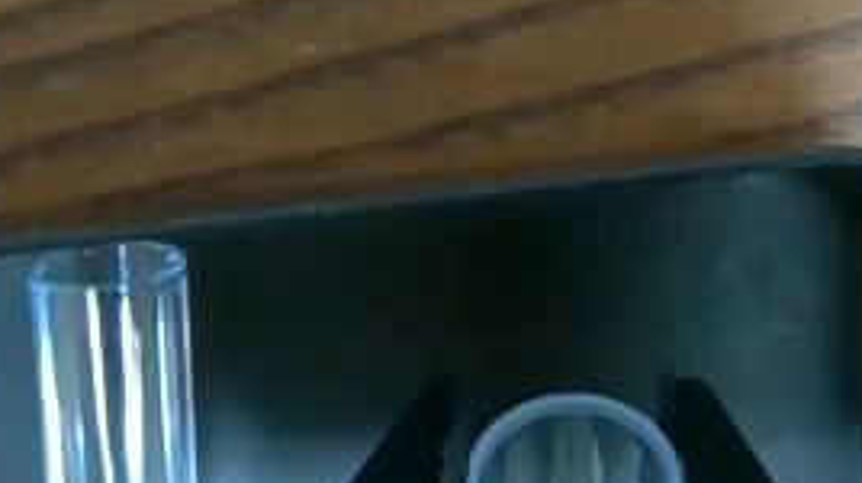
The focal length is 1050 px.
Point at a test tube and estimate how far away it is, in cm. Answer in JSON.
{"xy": [104, 291], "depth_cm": 13.0}
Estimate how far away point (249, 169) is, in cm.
12.7
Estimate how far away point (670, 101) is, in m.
0.13
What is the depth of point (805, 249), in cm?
12.7
